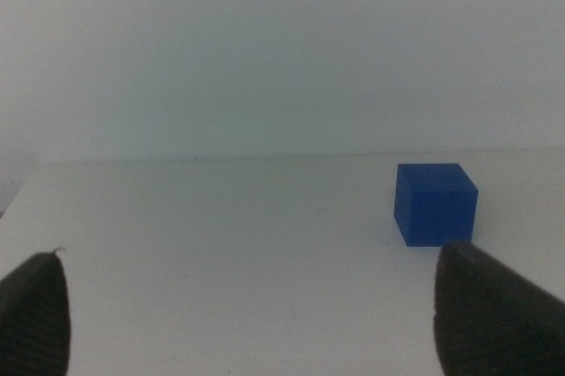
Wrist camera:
Would you say the blue cube @ (435, 191) is left or right of the gripper?
My answer: right.
Tell me how much farther the gripper must advance to line up with the blue cube @ (435, 191). Answer in centimetres.
Around 31.3 centimeters forward.
